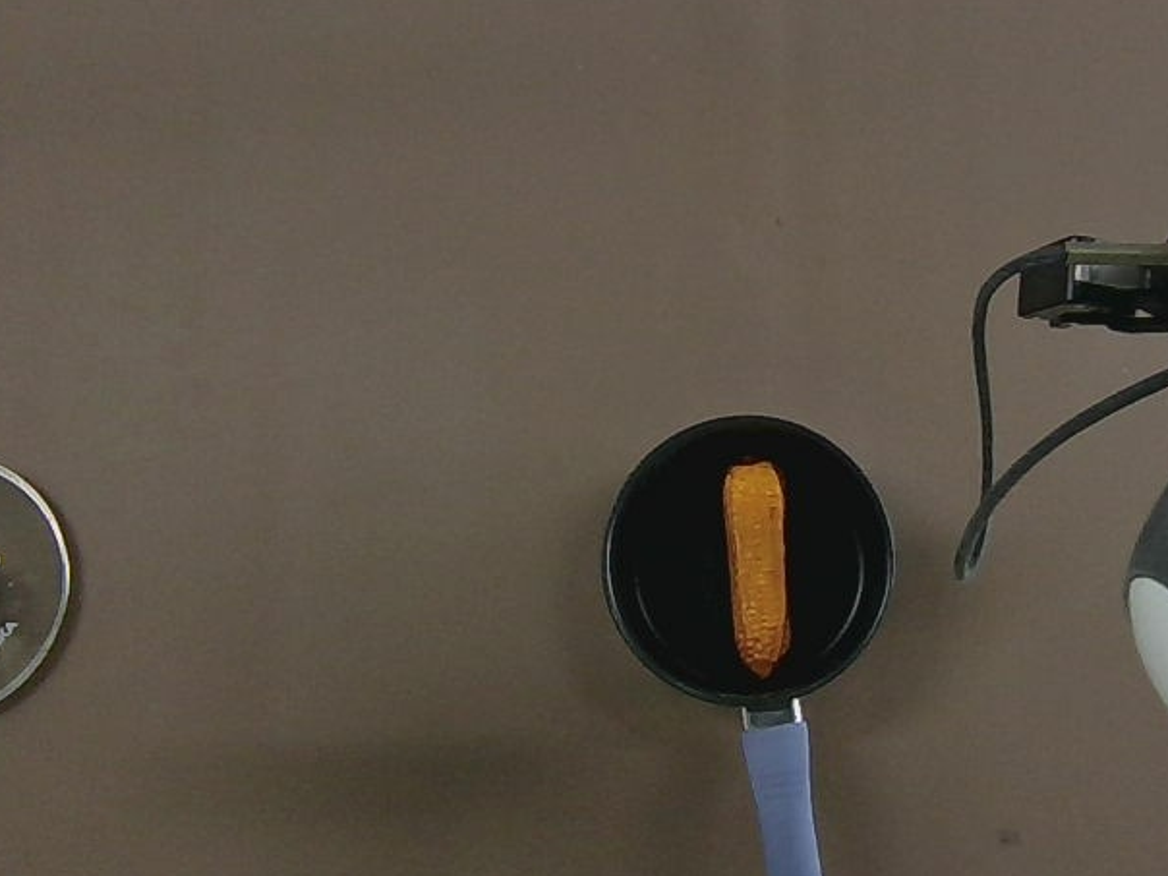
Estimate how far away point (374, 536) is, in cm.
87.1
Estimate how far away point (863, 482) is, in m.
0.835
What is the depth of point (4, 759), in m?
0.847
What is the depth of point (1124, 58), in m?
0.926
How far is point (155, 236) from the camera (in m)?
0.893
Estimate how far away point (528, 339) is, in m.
0.891
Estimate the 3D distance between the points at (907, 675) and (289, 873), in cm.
41.6
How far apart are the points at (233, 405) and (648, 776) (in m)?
0.370
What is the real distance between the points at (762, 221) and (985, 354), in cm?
17.6
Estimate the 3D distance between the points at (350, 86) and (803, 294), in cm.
34.7
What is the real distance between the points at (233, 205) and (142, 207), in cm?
6.2
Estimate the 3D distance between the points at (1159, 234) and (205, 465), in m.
0.656
